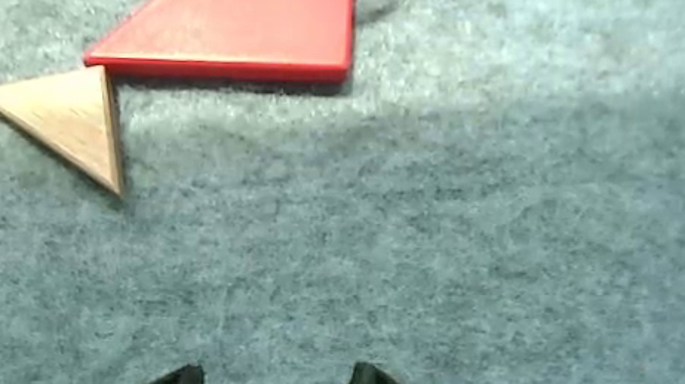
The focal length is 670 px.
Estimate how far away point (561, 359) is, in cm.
16.3
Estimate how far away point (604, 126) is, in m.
0.171
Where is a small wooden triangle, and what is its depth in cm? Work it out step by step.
Location: (65, 111)
Edges: (47, 146), (100, 67)
Apparent size = √((100 − 47)² + (146 − 67)²) = 95 px
True size ≈ 2.4 cm
Distance from the camera = focal length × true size ÷ apparent size = 670 × 2.4 ÷ 95 = 16.9 cm
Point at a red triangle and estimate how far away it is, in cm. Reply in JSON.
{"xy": [260, 8], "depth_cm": 17.1}
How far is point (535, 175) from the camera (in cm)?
17.0
